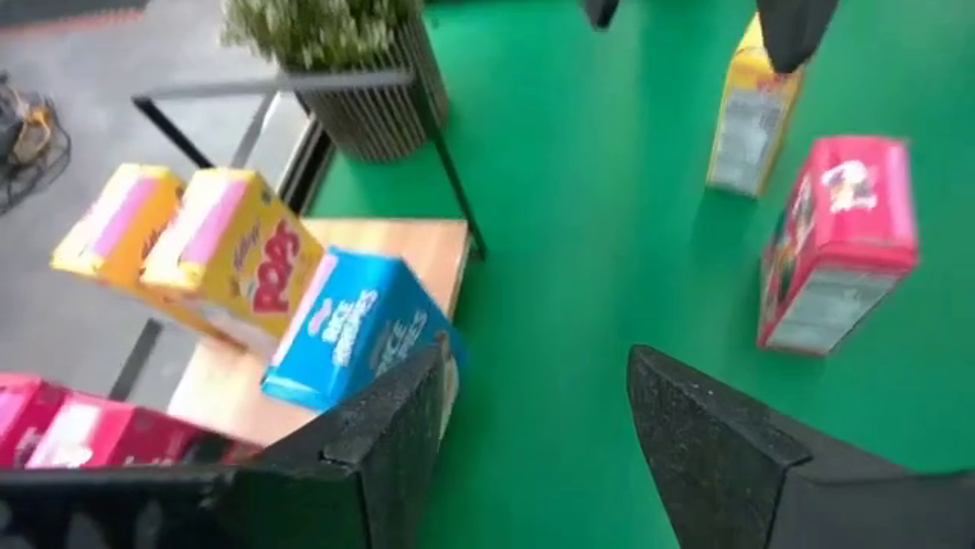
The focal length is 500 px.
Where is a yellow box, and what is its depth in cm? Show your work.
Position in the image: (759, 96)
Opposite edges: (722, 96), (787, 117)
Size in pixels = √((787 − 722)² + (117 − 96)²) = 68 px
Physical size ≈ 4.3 cm
Depth = focal length × physical size ÷ size in pixels = 500 × 4.3 ÷ 68 = 31.6 cm
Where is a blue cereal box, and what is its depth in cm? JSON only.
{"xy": [367, 314], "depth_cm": 20.9}
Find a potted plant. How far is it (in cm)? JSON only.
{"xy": [332, 37], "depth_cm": 35.9}
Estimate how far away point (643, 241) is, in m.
0.387
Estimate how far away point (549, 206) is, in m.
0.423
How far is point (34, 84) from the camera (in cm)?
252.7
